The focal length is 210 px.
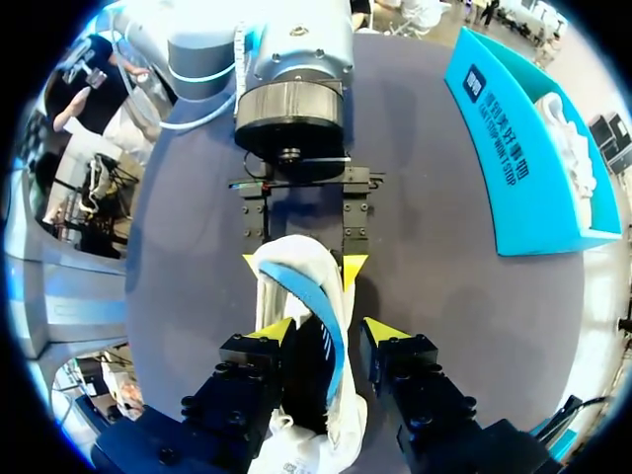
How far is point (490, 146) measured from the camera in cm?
20.5

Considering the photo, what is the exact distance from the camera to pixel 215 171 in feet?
0.895

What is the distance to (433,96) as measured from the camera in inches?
10.62

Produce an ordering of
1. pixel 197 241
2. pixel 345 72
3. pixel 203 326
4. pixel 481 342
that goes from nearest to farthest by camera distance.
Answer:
pixel 345 72 → pixel 481 342 → pixel 203 326 → pixel 197 241

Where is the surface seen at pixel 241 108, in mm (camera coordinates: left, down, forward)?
(49, -75, 90)

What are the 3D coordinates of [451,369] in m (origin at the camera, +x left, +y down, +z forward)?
(-0.154, 0.160, 0.193)

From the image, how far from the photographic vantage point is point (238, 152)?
27.5 centimetres

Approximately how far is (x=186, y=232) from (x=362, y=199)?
261 mm

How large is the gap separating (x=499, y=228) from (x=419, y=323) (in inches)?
6.58

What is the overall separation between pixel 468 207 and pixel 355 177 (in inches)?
7.09

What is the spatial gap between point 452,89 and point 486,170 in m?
0.186

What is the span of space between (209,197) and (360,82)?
0.318 metres

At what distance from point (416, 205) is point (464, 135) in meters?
0.169

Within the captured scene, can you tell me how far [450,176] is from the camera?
0.239m

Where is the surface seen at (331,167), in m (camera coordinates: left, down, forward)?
(-0.001, -0.058, 0.154)

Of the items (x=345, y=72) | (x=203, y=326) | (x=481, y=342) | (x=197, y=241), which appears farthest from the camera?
(x=197, y=241)

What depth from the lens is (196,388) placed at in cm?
21.2

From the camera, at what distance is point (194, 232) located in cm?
25.7

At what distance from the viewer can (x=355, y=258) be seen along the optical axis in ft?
0.558

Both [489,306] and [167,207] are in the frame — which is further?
[167,207]

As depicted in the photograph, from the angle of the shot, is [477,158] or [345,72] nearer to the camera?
[345,72]

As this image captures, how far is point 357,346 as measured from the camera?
0.697 feet

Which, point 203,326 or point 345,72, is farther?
point 203,326
